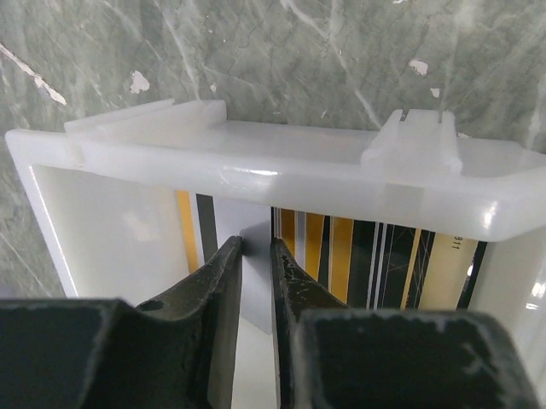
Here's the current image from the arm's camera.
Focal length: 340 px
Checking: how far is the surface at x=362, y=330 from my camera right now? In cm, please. The camera is 3.3 centimetres from the surface at x=362, y=330.
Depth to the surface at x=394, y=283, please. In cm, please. I'd estimate 14.4 centimetres.
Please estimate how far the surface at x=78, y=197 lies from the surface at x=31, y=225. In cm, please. It comes to 21.5 centimetres.
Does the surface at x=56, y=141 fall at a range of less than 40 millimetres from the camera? no
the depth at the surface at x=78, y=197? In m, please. It's about 0.125 metres away.
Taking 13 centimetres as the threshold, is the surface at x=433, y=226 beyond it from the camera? no
